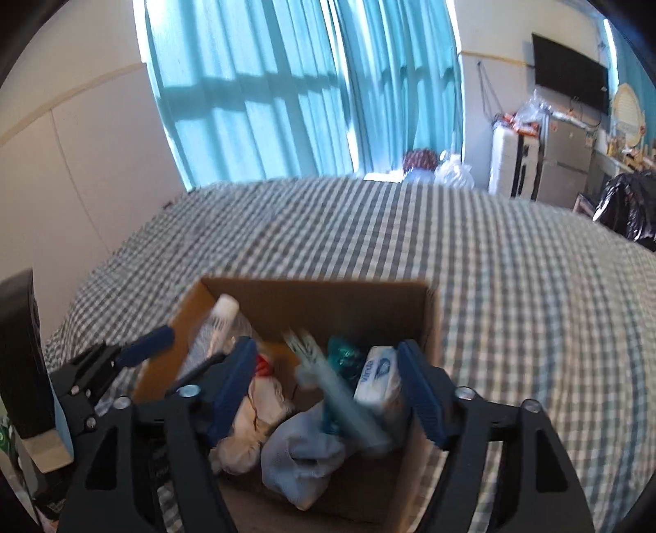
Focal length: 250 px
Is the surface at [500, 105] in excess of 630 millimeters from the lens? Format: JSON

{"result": true}

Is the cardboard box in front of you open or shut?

The cardboard box is open at the top.

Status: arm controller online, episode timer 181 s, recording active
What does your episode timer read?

181 s

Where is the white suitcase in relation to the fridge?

The white suitcase is standing next to the fridge, on its left.

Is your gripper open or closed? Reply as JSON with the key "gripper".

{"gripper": "open"}

